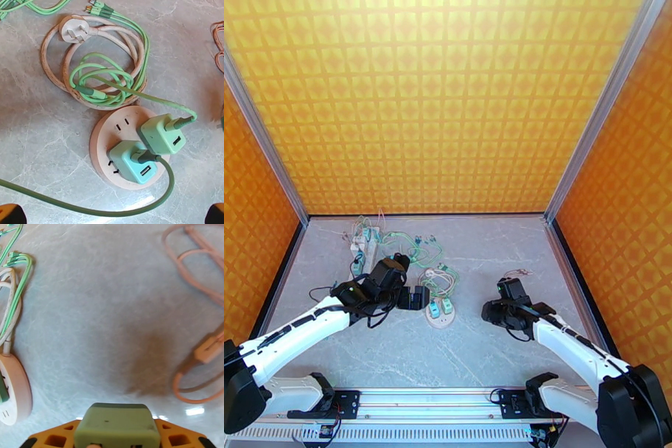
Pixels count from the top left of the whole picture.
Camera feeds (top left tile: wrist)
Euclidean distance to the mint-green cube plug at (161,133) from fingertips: 131 millimetres
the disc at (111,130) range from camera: 254 millimetres
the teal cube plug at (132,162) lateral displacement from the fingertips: 20 millimetres right
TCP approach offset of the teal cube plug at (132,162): 113 millimetres
